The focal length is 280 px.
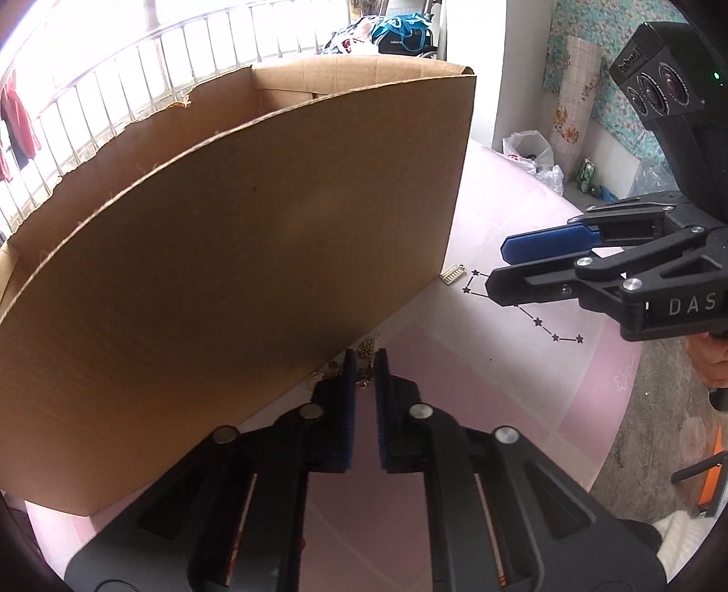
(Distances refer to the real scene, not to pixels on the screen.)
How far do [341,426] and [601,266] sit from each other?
3.97 inches

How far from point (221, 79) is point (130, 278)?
0.229 m

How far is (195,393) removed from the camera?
0.240ft

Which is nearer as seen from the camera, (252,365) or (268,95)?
(252,365)

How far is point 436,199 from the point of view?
10.3 cm

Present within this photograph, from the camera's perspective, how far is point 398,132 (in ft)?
0.220

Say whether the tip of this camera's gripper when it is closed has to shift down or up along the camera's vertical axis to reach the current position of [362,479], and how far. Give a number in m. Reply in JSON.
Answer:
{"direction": "down", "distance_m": 0.042}

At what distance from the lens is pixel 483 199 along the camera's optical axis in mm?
202

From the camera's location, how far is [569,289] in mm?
87

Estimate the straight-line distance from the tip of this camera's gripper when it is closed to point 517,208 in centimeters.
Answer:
17.1

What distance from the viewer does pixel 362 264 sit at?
96 millimetres

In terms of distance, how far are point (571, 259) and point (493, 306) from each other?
0.189ft

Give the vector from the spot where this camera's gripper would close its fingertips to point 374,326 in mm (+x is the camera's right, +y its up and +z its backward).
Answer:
(5, 17, -7)

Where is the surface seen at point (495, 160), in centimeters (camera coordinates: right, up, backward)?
(13.8, 13.8, -25.2)

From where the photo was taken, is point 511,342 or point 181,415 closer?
point 181,415

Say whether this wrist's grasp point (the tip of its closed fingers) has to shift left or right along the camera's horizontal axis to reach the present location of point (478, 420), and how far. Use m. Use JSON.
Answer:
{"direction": "right", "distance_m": 0.050}

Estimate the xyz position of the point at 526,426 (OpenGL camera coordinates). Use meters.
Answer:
(0.073, -0.061, -0.100)

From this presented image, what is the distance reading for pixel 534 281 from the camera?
99mm

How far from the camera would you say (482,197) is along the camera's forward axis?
0.204 metres

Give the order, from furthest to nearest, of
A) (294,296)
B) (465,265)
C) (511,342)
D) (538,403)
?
(465,265), (511,342), (538,403), (294,296)

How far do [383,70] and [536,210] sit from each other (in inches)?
6.55

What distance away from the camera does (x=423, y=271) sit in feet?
0.445

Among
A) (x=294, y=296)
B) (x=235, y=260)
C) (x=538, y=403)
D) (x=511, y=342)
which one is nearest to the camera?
(x=235, y=260)

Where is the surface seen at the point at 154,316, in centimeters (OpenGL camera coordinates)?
(-4.6, -0.6, -4.8)

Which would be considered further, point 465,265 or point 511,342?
point 465,265

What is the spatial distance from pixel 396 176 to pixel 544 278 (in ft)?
0.238

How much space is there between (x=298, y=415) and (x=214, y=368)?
0.095ft
